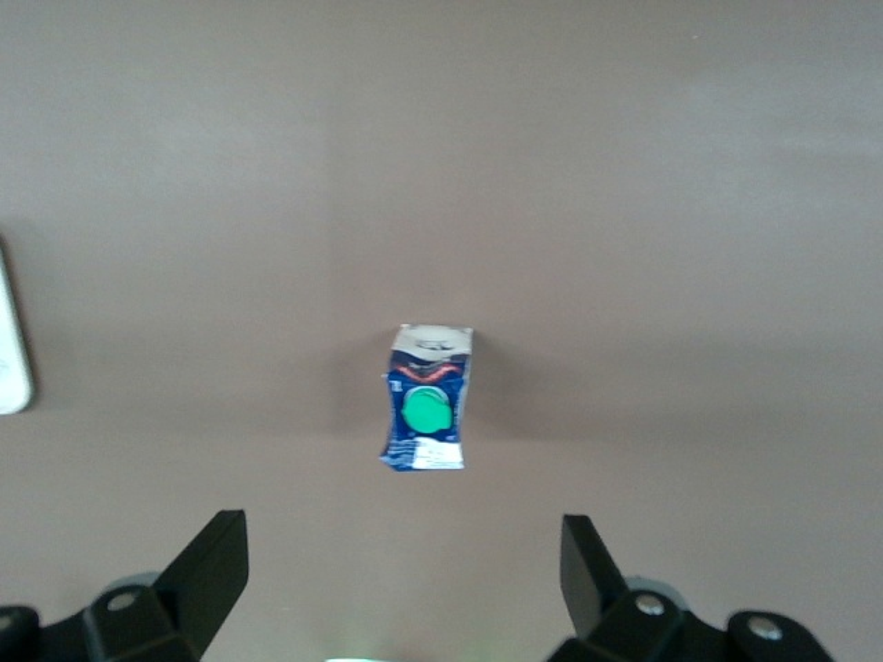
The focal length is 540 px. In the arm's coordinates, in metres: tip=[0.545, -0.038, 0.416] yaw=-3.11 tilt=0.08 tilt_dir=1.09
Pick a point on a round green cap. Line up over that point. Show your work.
Round green cap: pixel (428, 413)
Where the gripper would land: (446, 316)
Gap right in the picture ≈ -0.011 m
Gap up in the picture ≈ -0.049 m
Picture right, in the arm's axes = (cos(yaw), sin(yaw)) = (cos(-3.11), sin(-3.11)) = (-1.000, -0.032)
Picture up, in the arm's axes = (-sin(yaw), cos(yaw)) = (0.032, -1.000)
Move = gap right × picture right + gap up × picture up = -0.011 × (-1.000, -0.032) + (-0.049) × (0.032, -1.000) = (0.009, 0.049) m
Target = tip + move = (0.545, -0.038) + (0.009, 0.049) = (0.554, 0.011) m
Length of the move = √(0.009² + 0.049²) = 0.050 m
Lined up before moving (within 0.02 m)? 0.050 ≥ 0.02, so no
